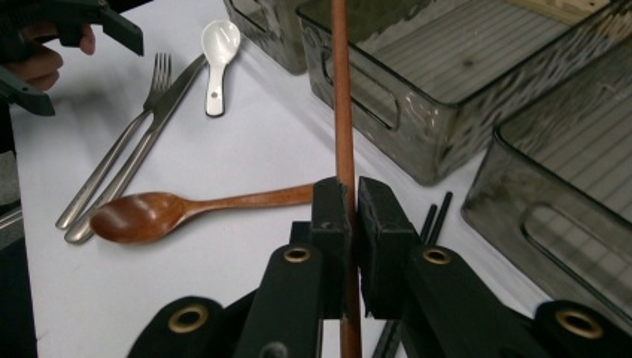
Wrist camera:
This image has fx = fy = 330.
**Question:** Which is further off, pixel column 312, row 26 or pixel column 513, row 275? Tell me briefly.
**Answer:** I'd go with pixel column 312, row 26.

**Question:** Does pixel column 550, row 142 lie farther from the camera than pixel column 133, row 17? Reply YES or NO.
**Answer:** NO.

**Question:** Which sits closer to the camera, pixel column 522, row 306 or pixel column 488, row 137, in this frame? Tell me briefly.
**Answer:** Pixel column 522, row 306 is closest.

